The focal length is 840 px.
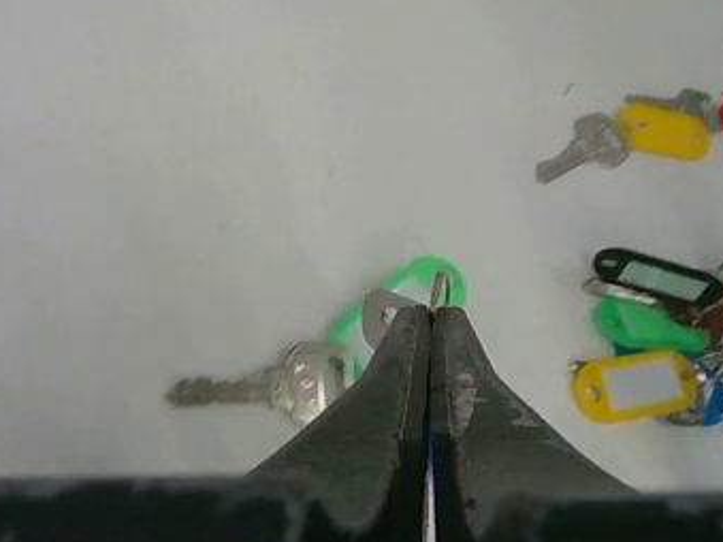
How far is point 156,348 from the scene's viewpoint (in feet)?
0.781

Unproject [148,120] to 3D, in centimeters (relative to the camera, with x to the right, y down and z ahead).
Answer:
(-6.7, -4.8, 26.8)

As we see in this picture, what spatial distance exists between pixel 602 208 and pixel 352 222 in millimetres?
106

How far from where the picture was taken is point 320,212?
27.5cm

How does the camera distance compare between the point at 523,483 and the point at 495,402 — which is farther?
the point at 495,402

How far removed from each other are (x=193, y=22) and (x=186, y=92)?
3.1 centimetres

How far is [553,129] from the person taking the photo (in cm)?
32.9

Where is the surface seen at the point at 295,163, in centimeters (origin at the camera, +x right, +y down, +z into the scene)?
(-2.2, -3.6, 28.0)

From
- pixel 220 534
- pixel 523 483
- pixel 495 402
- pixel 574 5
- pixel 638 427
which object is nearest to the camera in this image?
pixel 220 534

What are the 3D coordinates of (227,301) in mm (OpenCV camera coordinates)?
(-39, 9, 251)

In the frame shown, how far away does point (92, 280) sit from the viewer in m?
0.241

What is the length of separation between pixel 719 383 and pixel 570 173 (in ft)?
0.316

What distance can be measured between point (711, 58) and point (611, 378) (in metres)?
0.197

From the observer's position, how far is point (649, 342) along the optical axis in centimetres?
28.8

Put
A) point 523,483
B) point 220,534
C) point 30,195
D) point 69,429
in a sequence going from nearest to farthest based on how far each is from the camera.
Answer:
point 220,534, point 523,483, point 69,429, point 30,195

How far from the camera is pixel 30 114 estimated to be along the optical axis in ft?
0.838

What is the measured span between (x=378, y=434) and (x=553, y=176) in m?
0.245

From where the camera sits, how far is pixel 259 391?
0.241 m

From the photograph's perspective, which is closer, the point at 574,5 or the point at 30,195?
the point at 30,195

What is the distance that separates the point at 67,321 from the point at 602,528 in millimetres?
220

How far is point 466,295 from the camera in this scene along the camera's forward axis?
0.275 metres

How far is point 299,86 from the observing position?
0.966 feet

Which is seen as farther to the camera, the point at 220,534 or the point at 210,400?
the point at 210,400
